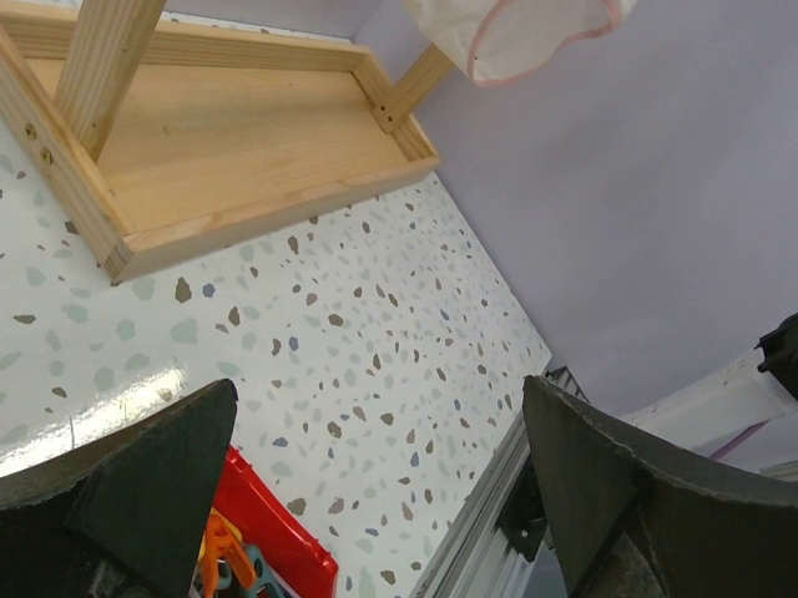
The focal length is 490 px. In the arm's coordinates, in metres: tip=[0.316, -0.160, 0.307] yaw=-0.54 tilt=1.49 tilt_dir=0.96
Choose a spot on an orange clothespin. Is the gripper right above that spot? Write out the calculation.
Orange clothespin: pixel (222, 545)
Going straight down, the gripper lands at: (105, 530)
Error right in the image: about 0.065 m
Error up in the image: about -0.008 m
Image right, in the arm's axes = (cos(yaw), sin(yaw)) = (cos(-0.54), sin(-0.54)) = (0.858, -0.514)
Image up, in the arm's axes = (-sin(yaw), cos(yaw)) = (0.514, 0.858)
Move = error right * image right + error up * image up = 0.065 * (0.858, -0.514) + (-0.008) * (0.514, 0.858) = (0.052, -0.040) m
Goal = tip + move = (0.316, -0.160) + (0.052, -0.040) = (0.368, -0.200) m
Length of the move = sqrt(0.052^2 + (-0.040)^2) = 0.066 m
Lined up (within 0.02 m)? 0.066 >= 0.02, so no
